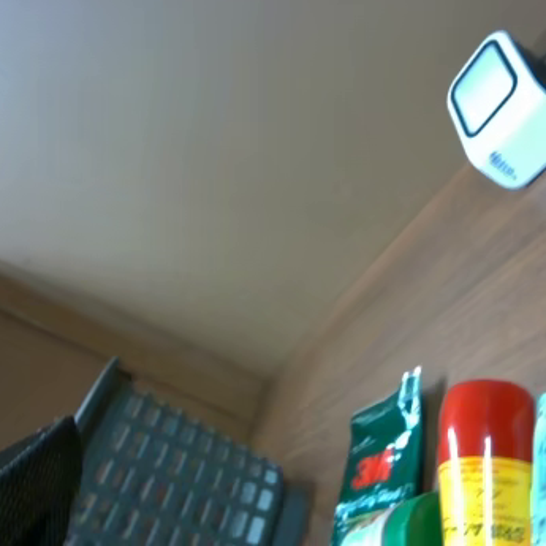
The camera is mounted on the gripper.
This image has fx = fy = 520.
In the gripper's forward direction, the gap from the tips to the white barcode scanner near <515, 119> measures 38.0cm.
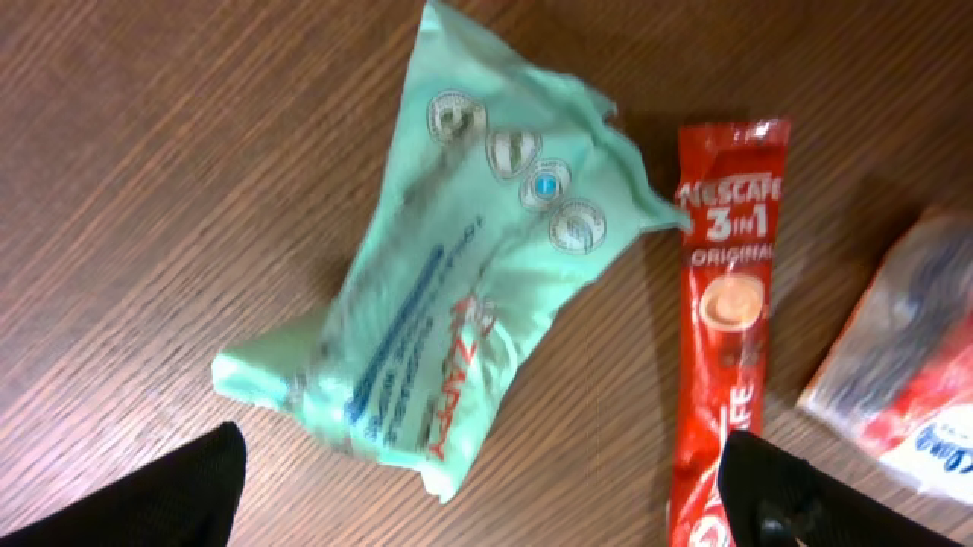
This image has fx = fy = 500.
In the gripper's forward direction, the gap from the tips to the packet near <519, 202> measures 5.0cm.
